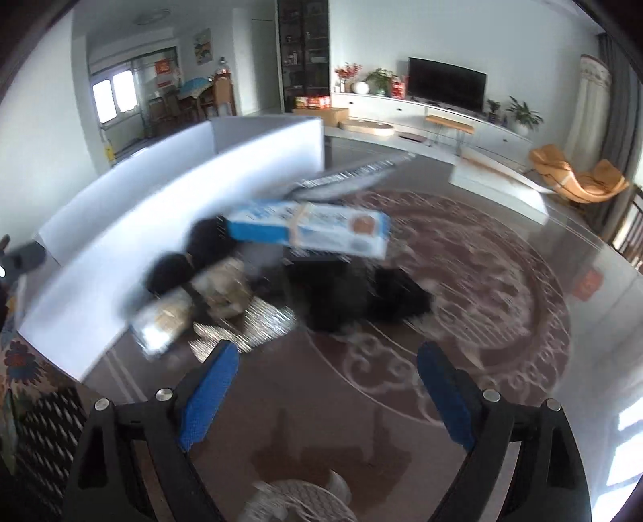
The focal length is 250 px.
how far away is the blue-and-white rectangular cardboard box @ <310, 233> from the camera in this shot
8.2 inches.
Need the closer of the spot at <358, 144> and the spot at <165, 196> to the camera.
The spot at <165, 196>.
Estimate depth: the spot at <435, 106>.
82.1 inches.
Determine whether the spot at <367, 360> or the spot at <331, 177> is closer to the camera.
The spot at <367, 360>.
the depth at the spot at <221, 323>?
7.0 inches.
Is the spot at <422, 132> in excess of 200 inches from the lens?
Nope.
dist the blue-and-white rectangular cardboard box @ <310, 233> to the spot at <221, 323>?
4.1 inches.
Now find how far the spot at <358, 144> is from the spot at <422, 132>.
96.3 inches.
